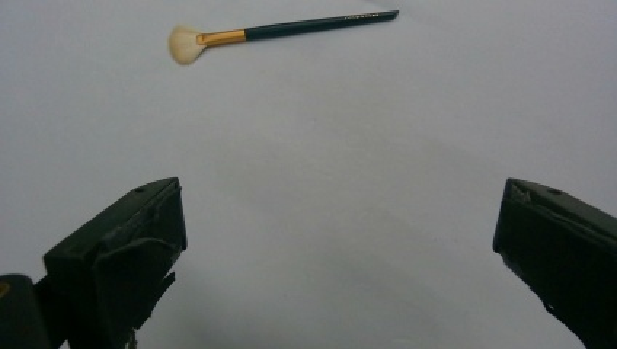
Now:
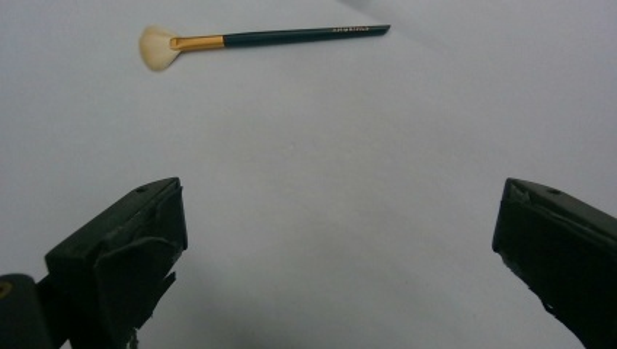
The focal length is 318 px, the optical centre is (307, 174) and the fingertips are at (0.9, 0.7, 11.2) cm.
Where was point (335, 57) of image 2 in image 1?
[348, 42]
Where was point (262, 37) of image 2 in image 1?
[280, 29]
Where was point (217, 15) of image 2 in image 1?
[234, 13]
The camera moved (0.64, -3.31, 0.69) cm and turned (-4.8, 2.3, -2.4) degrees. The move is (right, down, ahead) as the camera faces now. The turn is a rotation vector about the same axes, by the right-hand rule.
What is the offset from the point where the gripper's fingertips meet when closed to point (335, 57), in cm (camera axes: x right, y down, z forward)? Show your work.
Same point in image 1: (348, 42)
Lens distortion: small
Without the rotation = (348, 42) rotated by (4.8, -2.3, 2.4) degrees = (343, 12)
Parallax in y = 12 - 57 = -45 px
Pixels from centre = 12 - 174 = -162 px
Depth = (focal length * move down - pixels from centre * move ahead) / parallax = (318 * (-3.31) - (-162) * 0.69) / (-45) = (-1052.58 - (-111.78)) / (-45) = -940.8 / (-45) = 20.9 cm
Right of the camera = (x - centre x) * depth / focal length = (335 - 307) * 20.9 / 318 = 1.8 cm
Down from the camera = (y - centre y) * depth / focal length = (57 - 174) * 20.9 / 318 = -7.7 cm
Offset = (right, down, depth) - fingertips = (1.8, -7.7, 20.9) - (0.9, 0.7, 11.2) = (0.9, -8.4, 9.7) cm
Is that point where the fingertips would close? no
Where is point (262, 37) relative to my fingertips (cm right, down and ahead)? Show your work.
Same point in image 1: (280, 29)
Lens distortion: small
Without the rotation = (280, 29) rotated by (4.8, -2.3, 2.4) degrees = (273, -7)
Parallax in y = -7 - 37 = -44 px
Pixels from centre = -7 - 174 = -181 px
Depth = (focal length * move down - pixels from centre * move ahead) / parallax = (318 * (-3.31) - (-181) * 0.69) / (-44) = (-1052.58 - (-124.89)) / (-44) = -927.69 / (-44) = 21.1 cm
Right of the camera = (x - centre x) * depth / focal length = (262 - 307) * 21.1 / 318 = -3.0 cm
Down from the camera = (y - centre y) * depth / focal length = (37 - 174) * 21.1 / 318 = -9.1 cm
Offset = (right, down, depth) - fingertips = (-3.0, -9.1, 21.1) - (0.9, 0.7, 11.2) = (-3.9, -9.8, 9.9) cm
Is that point where the fingertips would close? no
